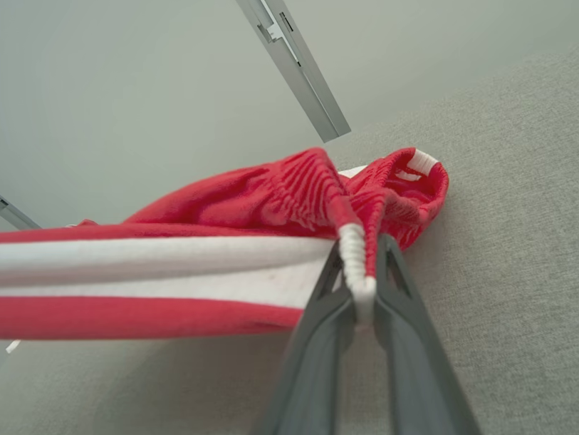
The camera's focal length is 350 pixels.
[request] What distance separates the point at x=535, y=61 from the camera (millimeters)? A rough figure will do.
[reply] about 320 millimeters
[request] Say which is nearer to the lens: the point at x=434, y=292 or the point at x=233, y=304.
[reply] the point at x=233, y=304
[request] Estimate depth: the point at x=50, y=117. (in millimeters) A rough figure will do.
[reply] about 923 millimeters
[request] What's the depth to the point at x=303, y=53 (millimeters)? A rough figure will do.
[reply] about 683 millimeters
